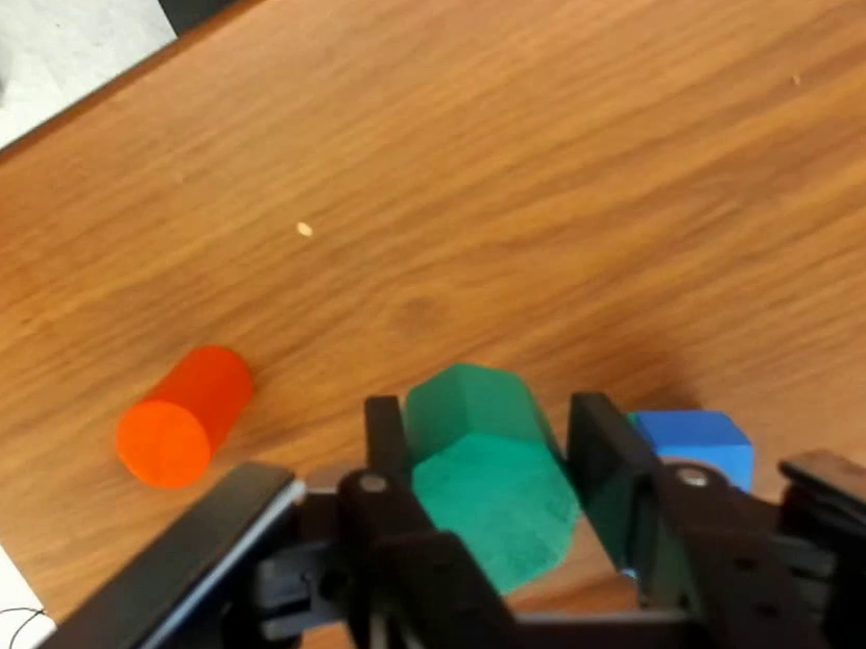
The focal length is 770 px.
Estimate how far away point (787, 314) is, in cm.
26.7
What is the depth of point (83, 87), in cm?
100.7
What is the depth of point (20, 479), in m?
0.327
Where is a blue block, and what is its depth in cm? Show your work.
Location: (688, 434)
Edge pixels: (634, 413), (754, 460)
Span in pixels = √((754 − 634)² + (460 − 413)²) = 129 px
Real span ≈ 4.1 cm
Distance = focal length × real span / span in pixels = 770 × 4.1 / 129 = 24.5 cm
